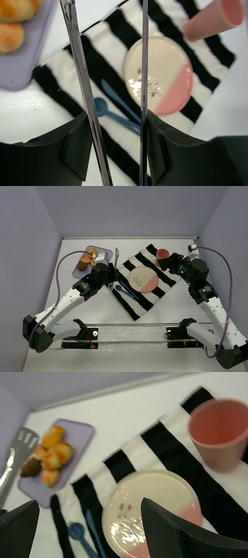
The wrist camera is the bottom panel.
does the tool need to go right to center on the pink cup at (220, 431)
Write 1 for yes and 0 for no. 1
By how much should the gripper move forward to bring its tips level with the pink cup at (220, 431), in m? 0.209 meters
